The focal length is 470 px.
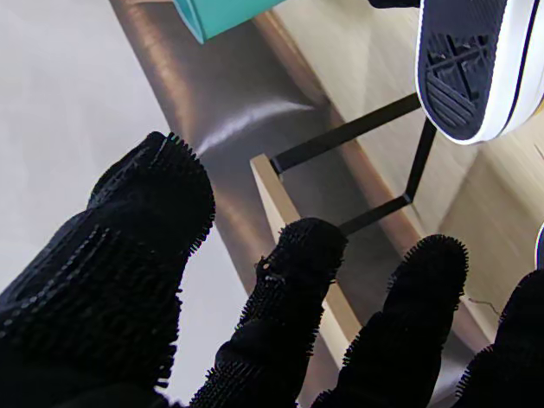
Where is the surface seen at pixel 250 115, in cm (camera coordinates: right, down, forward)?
(-2.7, -11.7, 62.7)

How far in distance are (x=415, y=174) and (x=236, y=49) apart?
1.075 ft

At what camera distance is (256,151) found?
0.61 m

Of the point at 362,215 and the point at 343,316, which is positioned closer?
the point at 343,316

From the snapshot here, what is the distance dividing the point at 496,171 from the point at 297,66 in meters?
0.38

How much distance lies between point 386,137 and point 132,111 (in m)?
0.32

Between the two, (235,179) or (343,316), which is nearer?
(343,316)

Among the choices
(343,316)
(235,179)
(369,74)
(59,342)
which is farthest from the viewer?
(235,179)

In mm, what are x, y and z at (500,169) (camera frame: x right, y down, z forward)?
(166, -25, 329)

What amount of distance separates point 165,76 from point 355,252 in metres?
0.34

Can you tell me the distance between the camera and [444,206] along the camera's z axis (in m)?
0.44

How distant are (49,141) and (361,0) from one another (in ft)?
1.33

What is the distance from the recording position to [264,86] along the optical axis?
25.25 inches

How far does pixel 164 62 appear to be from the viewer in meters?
0.64

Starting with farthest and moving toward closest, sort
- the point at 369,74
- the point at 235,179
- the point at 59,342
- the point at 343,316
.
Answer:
1. the point at 235,179
2. the point at 369,74
3. the point at 343,316
4. the point at 59,342

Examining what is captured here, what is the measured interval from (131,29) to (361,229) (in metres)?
0.41

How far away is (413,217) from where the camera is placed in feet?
1.71

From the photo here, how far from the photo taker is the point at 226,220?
22.94 inches

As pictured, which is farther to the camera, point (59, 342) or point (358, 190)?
point (358, 190)

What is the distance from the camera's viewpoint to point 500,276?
1.291 ft

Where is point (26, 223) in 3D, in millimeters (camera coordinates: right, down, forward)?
(-276, 21, 564)

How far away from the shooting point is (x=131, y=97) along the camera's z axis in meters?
0.62

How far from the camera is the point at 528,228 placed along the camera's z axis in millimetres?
328
